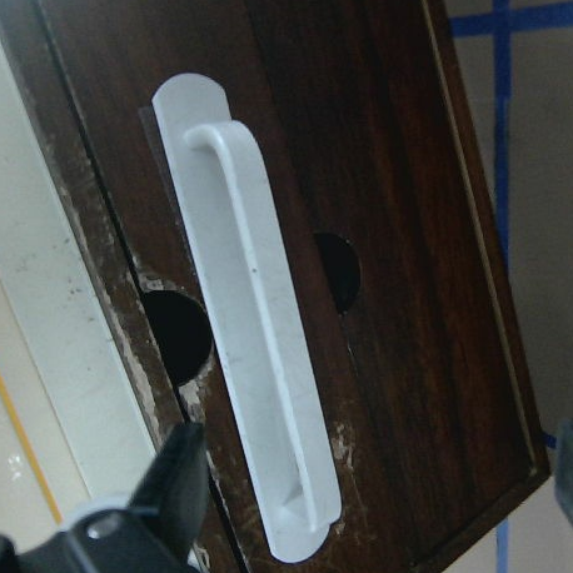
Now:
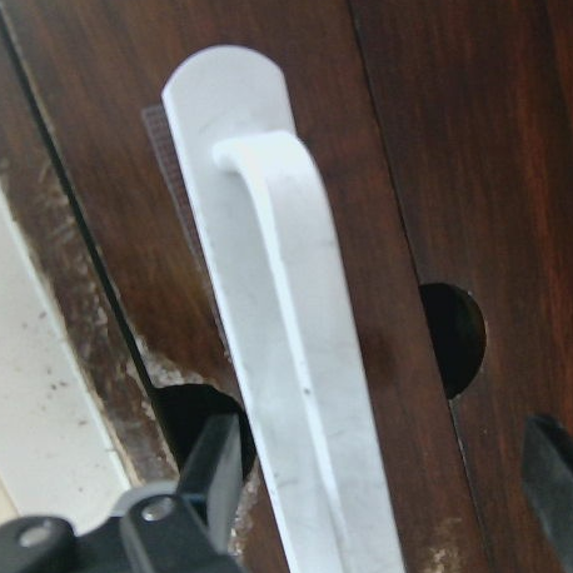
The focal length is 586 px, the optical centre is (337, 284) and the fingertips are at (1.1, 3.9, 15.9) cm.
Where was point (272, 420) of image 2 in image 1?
[224, 315]
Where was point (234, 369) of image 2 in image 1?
[197, 280]
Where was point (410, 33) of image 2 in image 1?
[300, 75]
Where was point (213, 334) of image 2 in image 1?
[183, 255]
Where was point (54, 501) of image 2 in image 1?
[69, 376]
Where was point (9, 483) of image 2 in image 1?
[39, 361]
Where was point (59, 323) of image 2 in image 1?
[80, 244]
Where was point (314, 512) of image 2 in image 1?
[255, 383]
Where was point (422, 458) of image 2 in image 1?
[324, 355]
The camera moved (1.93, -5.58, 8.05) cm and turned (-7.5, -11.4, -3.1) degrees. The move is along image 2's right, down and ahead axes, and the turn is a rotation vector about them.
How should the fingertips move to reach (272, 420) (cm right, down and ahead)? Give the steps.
Same point in image 1: (224, 315)
Lens distortion: small
With the camera's turn undone = (224, 315) rotated by (7.5, 11.4, 3.1) degrees = (343, 235)
Disparity in y = 235 - 420 = -185 px
Pixels from centre = 235 - 284 = -49 px
Depth = (focal length × move down - pixels from centre × move ahead) / disparity = (586 × (-5.58) - (-49) × 8.05) / (-185) = (-3269.88 - (-394.45)) / (-185) = -2875.43 / (-185) = 15.5 cm
Right of the camera = (x - centre x) × depth / focal length = (272 - 337) × 15.5 / 586 = -1.7 cm
Down from the camera = (y - centre y) × depth / focal length = (420 - 284) × 15.5 / 586 = 3.6 cm
From the fingertips = (right, down, depth) - fingertips = (-1.7, 3.6, 15.5) - (1.1, 3.9, 15.9) = (-2.8, -0.3, -0.4) cm
Between the fingers? maybe
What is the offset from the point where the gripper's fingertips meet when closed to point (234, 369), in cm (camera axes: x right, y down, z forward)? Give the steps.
Same point in image 1: (197, 280)
Lens distortion: small
With the camera's turn undone = (197, 280) rotated by (7.5, 11.4, 3.1) degrees = (318, 199)
Disparity in y = 199 - 369 = -170 px
Pixels from centre = 199 - 284 = -85 px
Depth = (focal length × move down - pixels from centre × move ahead) / disparity = (586 × (-5.58) - (-85) × 8.05) / (-170) = (-3269.88 - (-684.25)) / (-170) = -2585.63 / (-170) = 15.2 cm
Right of the camera = (x - centre x) × depth / focal length = (234 - 337) × 15.2 / 586 = -2.7 cm
Down from the camera = (y - centre y) × depth / focal length = (369 - 284) × 15.2 / 586 = 2.2 cm
From the fingertips = (right, down, depth) - fingertips = (-2.7, 2.2, 15.2) - (1.1, 3.9, 15.9) = (-3.8, -1.7, -0.7) cm
Between the fingers? no
